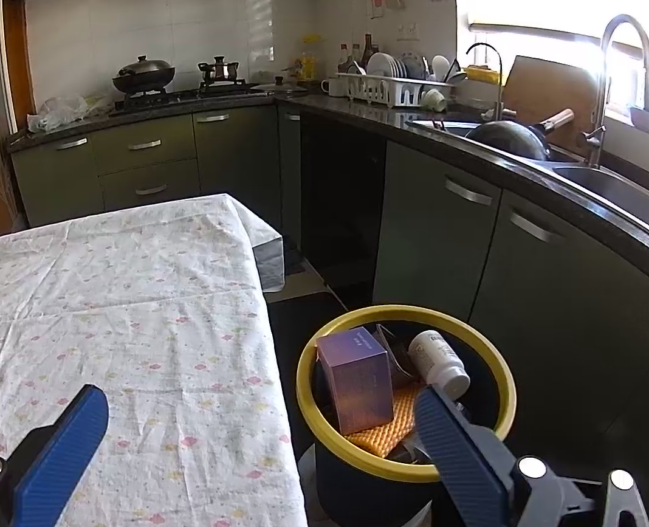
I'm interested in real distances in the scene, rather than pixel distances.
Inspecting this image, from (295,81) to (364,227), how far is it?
1297 millimetres

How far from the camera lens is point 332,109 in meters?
1.23

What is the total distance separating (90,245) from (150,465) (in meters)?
0.40

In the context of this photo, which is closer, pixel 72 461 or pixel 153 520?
pixel 72 461

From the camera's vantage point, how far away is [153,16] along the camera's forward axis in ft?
5.24

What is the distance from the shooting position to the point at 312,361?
14.71 inches

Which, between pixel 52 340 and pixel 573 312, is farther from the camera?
pixel 573 312

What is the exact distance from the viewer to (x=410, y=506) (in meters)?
0.38

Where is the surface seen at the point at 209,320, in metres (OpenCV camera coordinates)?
(-0.113, 0.056, 0.355)

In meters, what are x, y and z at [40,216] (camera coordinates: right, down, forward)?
(-1.316, -0.249, 1.379)

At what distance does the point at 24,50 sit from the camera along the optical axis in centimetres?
131.8

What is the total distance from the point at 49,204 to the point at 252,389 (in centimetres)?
167.5

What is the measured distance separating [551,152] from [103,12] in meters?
2.17

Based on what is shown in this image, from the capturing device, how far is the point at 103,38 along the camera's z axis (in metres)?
1.53

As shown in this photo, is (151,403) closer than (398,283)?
Yes

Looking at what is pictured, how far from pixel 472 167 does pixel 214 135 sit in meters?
1.26

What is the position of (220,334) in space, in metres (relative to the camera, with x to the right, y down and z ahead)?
(-0.097, 0.067, 0.336)

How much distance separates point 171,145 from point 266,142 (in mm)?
452

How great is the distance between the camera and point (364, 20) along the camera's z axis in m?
1.67

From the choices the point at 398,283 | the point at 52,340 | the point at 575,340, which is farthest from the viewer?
the point at 398,283

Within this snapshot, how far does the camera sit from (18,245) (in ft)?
1.49

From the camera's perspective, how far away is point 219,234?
50.2 cm

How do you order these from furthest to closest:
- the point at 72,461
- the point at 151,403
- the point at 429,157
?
the point at 429,157 → the point at 151,403 → the point at 72,461
